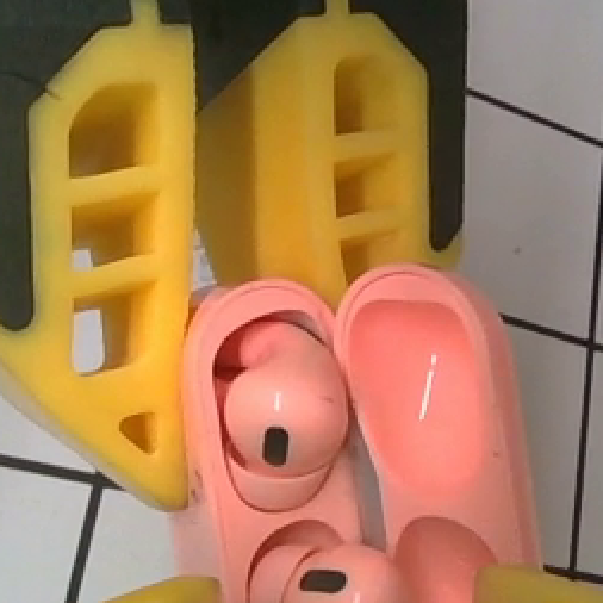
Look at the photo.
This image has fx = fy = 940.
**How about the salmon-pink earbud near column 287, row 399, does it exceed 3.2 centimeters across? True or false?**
False.

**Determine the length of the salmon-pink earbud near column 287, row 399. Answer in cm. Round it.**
Approximately 2 centimeters.

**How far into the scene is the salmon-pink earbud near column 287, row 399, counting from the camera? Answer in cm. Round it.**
Somewhere near 11 centimeters.

